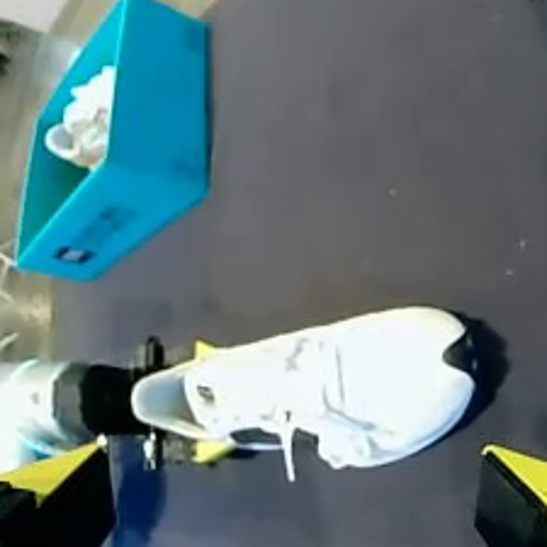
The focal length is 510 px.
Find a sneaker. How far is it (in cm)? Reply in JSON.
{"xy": [373, 387], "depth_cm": 30.9}
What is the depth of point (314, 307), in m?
0.45
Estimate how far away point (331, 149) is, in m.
0.47
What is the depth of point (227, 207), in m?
0.57
